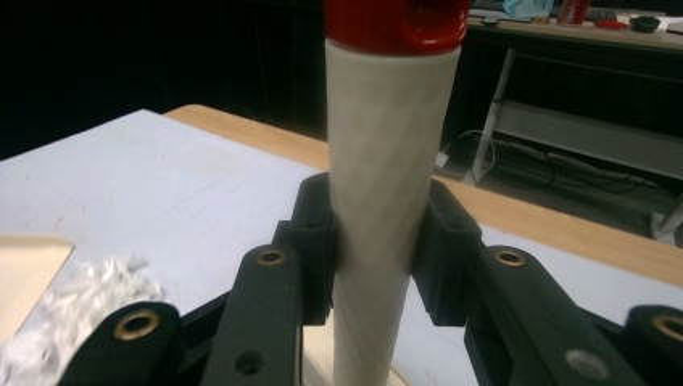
the spot at pixel x=429, y=129 camera depth (meters) = 0.07
the spot at pixel x=334, y=103 observed depth (meters) = 0.07
farther object (the spot at pixel x=408, y=203 | the spot at pixel x=590, y=145) = spot at pixel x=590, y=145
the spot at pixel x=506, y=116 range from camera (meters) = 1.50
